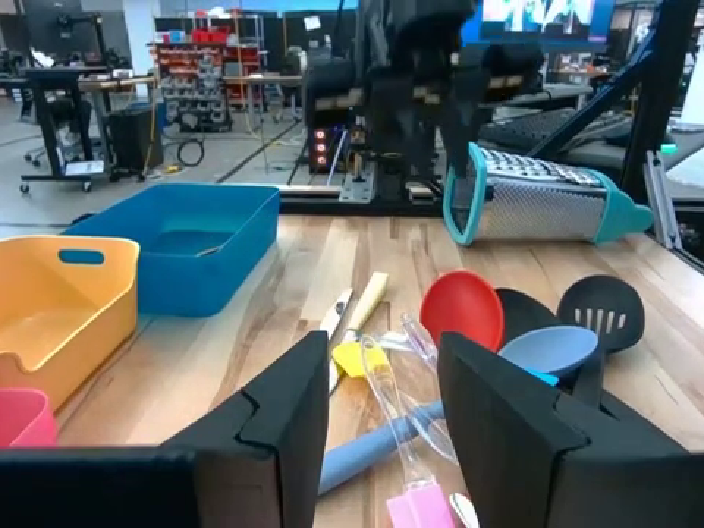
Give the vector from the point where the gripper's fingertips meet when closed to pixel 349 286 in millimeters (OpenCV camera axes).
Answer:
(-10, 1, 334)

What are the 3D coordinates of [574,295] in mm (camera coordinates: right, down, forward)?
(187, 27, 403)

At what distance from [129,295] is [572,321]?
36.1 cm

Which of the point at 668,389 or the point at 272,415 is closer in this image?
the point at 272,415

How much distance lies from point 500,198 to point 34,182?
3234mm

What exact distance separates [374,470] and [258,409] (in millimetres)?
216

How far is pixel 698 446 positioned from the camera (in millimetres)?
285

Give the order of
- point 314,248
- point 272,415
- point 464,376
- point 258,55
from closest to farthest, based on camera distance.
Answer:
point 272,415, point 464,376, point 314,248, point 258,55

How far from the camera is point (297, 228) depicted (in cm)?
55.3

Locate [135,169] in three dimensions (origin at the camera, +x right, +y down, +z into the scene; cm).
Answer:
(-147.4, -64.4, 319.8)

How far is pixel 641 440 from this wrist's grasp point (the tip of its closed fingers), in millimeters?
57

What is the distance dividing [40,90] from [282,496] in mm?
3529

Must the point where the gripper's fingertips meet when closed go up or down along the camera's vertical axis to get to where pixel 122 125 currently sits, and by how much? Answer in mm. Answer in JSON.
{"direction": "up", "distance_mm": 938}

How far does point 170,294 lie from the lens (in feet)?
1.372

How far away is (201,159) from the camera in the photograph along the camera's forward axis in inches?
128.39

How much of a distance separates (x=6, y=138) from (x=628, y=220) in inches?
178.79

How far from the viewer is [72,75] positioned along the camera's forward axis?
286.4cm

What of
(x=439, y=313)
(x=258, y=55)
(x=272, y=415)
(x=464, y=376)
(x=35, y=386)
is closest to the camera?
(x=272, y=415)

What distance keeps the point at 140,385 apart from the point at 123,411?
26 mm

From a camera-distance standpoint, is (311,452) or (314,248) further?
(314,248)

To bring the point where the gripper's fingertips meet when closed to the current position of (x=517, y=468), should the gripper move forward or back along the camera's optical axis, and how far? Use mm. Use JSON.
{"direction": "back", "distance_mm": 41}

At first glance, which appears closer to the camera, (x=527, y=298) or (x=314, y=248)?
(x=527, y=298)

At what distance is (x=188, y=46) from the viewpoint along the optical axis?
11.545 ft

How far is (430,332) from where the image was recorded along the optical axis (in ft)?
1.218

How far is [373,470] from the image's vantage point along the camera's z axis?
0.261 meters

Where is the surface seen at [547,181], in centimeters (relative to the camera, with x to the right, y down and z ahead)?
(22.3, -9.4, 54.6)

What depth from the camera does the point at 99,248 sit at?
41.4 cm
